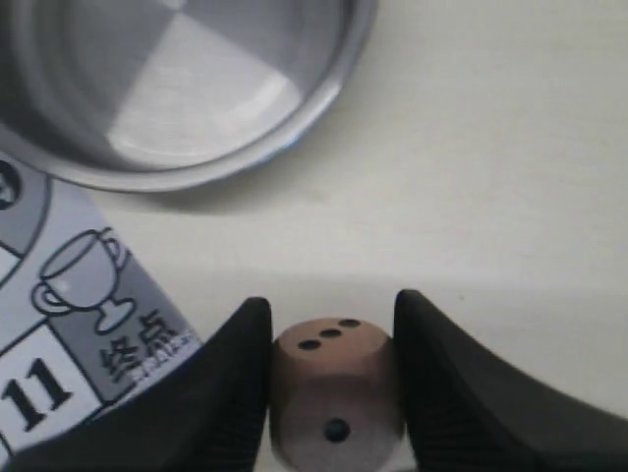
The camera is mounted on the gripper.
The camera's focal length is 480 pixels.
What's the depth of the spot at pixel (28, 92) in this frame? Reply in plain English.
The spot at pixel (28, 92) sits 21.2cm from the camera.
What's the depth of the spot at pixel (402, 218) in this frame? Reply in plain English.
The spot at pixel (402, 218) sits 21.2cm from the camera.
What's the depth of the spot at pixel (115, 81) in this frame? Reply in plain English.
The spot at pixel (115, 81) sits 22.3cm from the camera.
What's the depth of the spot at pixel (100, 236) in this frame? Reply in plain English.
The spot at pixel (100, 236) sits 22.0cm from the camera.
